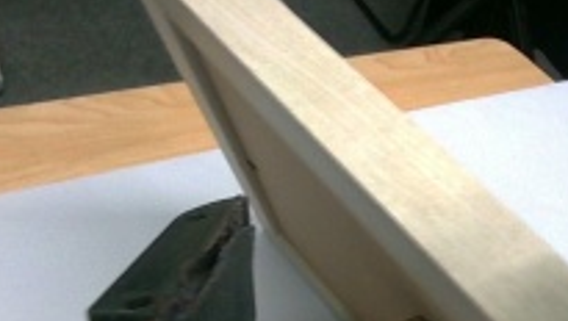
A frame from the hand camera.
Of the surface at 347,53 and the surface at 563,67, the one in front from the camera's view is the surface at 563,67.
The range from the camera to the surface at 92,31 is 1.6 m.
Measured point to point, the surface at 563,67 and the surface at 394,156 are 1.4 m apart.
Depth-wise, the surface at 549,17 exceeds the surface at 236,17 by 1.2 m.
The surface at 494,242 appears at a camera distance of 0.1 m.
